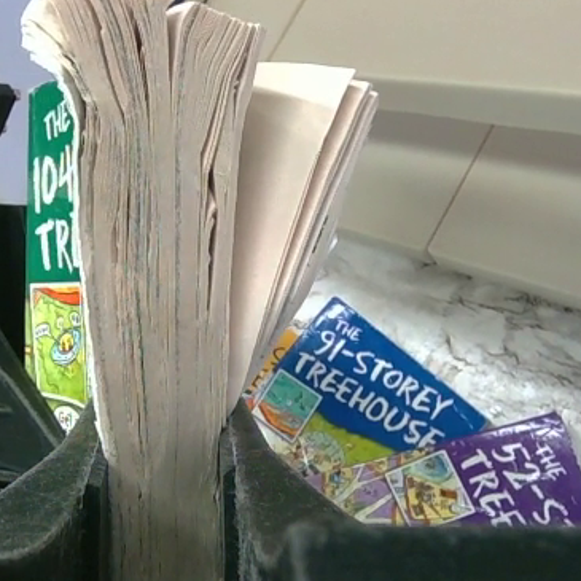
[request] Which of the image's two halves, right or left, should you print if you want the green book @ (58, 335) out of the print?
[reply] right
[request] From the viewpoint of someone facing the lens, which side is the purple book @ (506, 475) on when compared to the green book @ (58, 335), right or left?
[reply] left
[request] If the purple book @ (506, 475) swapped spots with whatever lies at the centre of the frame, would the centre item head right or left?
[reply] right
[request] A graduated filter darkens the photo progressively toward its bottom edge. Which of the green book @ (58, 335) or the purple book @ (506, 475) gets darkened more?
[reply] the purple book
